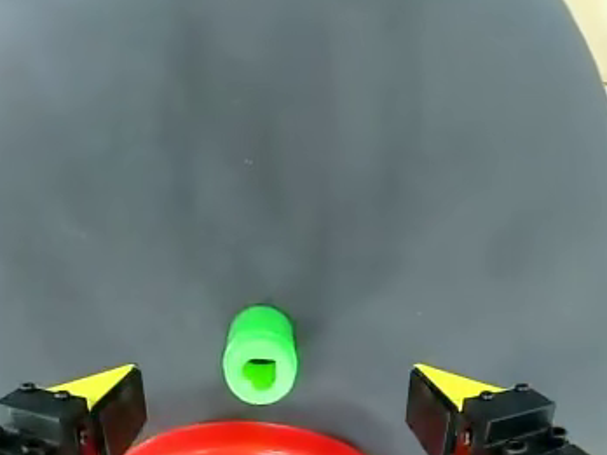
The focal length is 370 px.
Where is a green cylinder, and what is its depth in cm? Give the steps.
Pixel: (269, 354)
Edges: (224, 354), (295, 354)
Span in the image = 295 - 224 = 71 px
Actual span ~ 2.2 cm
Distance = focal length * actual span / span in the image = 370 * 2.2 / 71 = 11.5 cm
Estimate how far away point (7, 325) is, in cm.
15.1
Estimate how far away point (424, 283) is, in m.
0.165
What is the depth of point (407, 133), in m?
0.167
